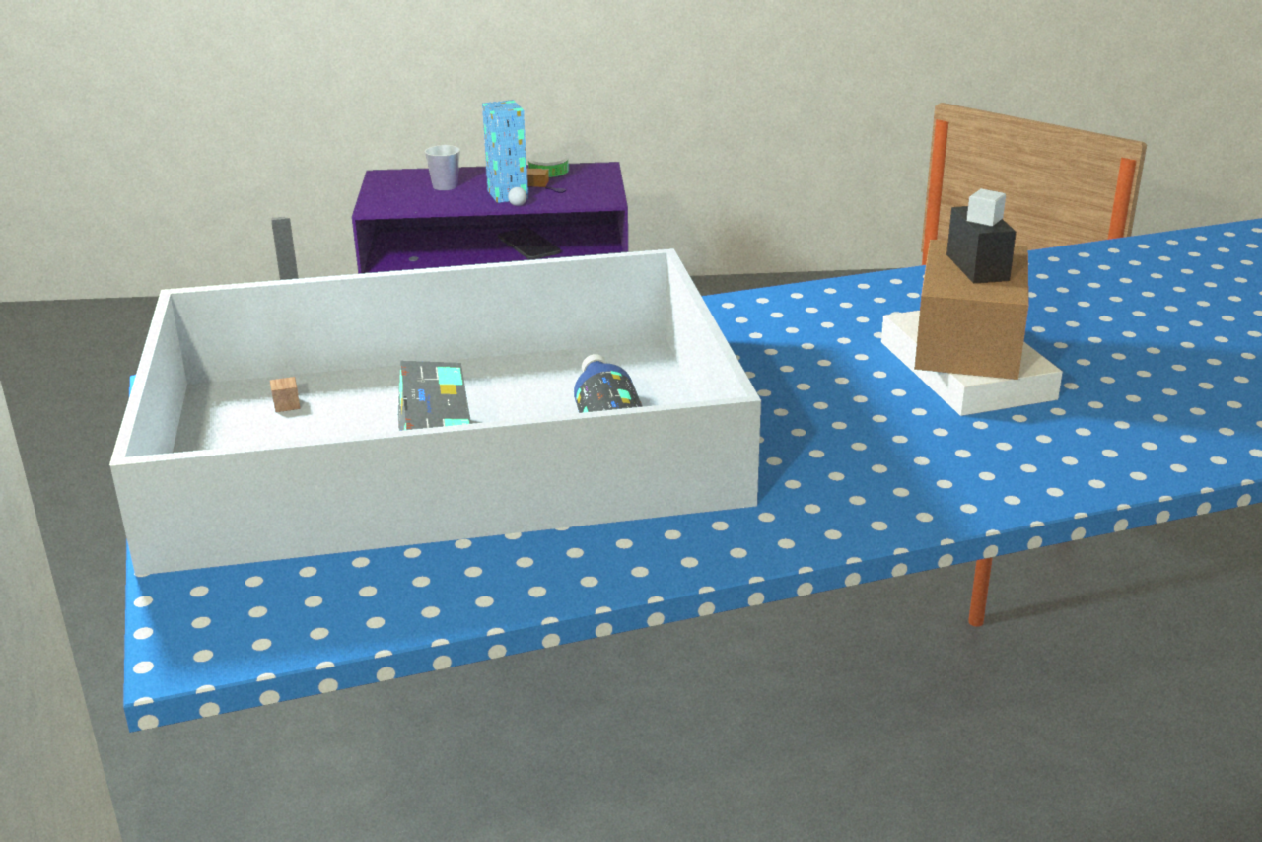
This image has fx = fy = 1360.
> Please report the distance between the lens and the cube @ x=986, y=207.
It's roughly 1.51 meters from the lens.
> The box @ x=980, y=247 is how far from the camera?
Somewhere near 1.50 meters.
> How far is the box @ x=980, y=247 to the cube @ x=986, y=207?
~0.05 meters
> how far apart the spot at x=975, y=736 and the spot at x=914, y=282
Approximately 0.89 meters.
> What depth does the camera see the spot at x=914, y=282 at?
About 1.86 meters from the camera.
> how far between the spot at x=923, y=329 and the spot at x=367, y=582
Around 0.67 meters.
> How much depth separates the spot at x=923, y=329 from the spot at x=170, y=787?
It's 0.73 meters deeper.
> Given the spot at x=367, y=582 and the spot at x=630, y=324, return the one farther from the camera.
Farther: the spot at x=630, y=324
